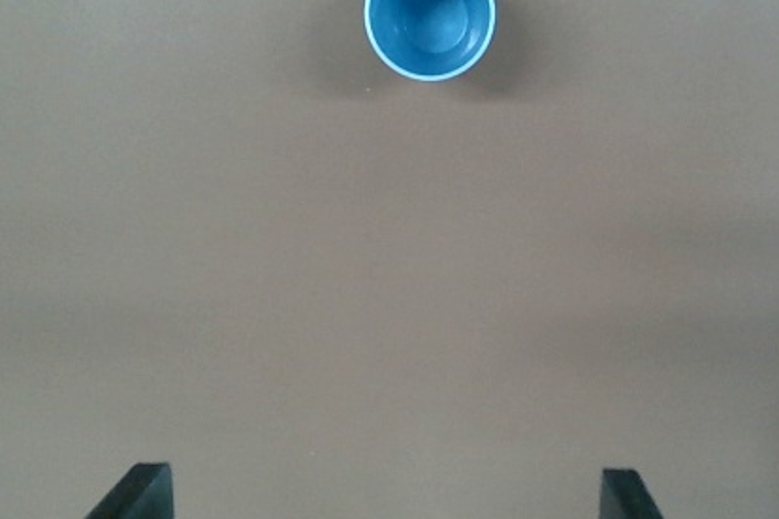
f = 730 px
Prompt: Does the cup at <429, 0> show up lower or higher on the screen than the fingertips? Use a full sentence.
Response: In the picture, the cup at <429, 0> appears higher than the fingertips.

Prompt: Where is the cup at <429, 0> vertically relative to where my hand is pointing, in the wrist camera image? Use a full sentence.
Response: In the wrist view, the vertical jog that puts the tool tip in line with the cup at <429, 0> is 17.6cm up.

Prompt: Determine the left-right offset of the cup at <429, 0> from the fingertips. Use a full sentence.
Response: I need to move sideways to line up with the cup at <429, 0>, and the move is 0.6cm to the right.

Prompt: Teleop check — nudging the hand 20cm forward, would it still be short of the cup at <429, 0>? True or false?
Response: True.

